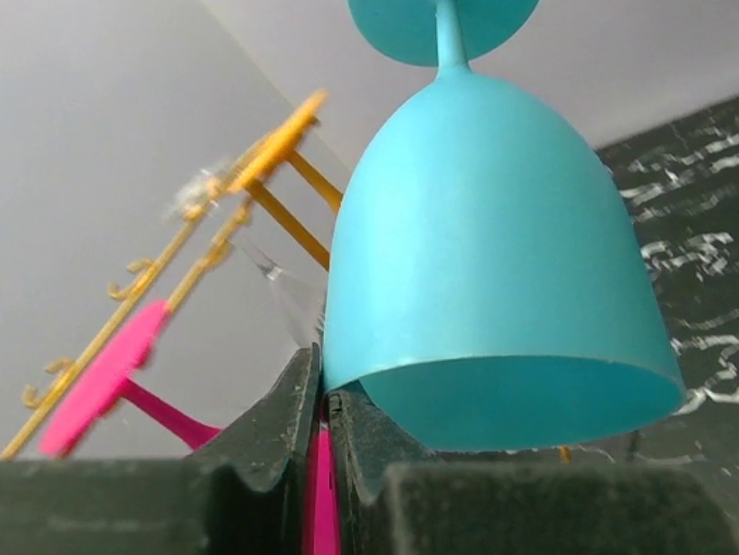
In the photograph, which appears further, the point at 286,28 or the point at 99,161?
the point at 286,28

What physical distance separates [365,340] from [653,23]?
0.67 m

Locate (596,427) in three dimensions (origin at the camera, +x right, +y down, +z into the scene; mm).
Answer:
(59, 39, 146)

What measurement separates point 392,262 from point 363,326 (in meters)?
0.01

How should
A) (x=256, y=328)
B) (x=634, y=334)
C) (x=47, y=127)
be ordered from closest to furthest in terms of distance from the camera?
(x=634, y=334), (x=47, y=127), (x=256, y=328)

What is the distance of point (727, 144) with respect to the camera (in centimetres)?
57.8

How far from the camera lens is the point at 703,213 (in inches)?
21.09

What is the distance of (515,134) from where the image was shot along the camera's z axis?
0.13m

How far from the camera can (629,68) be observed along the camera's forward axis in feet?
2.23

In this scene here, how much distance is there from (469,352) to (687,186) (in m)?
0.57

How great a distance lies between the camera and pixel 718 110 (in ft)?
2.05

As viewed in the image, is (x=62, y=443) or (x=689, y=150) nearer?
(x=62, y=443)

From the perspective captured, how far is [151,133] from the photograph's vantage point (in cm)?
80.8

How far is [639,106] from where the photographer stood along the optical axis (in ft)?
2.32

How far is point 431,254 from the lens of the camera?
0.11m

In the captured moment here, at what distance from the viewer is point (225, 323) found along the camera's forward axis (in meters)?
0.82

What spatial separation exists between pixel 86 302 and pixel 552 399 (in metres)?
0.69

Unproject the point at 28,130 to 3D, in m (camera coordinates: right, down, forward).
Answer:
(-0.447, -0.194, 0.697)

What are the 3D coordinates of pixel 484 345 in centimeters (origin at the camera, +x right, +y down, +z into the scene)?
(2.0, 1.2, 9.9)

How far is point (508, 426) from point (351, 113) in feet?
2.72

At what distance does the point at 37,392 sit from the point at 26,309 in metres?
0.10

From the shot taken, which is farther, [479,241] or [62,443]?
[62,443]

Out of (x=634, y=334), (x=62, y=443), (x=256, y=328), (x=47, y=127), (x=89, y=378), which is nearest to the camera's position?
(x=634, y=334)
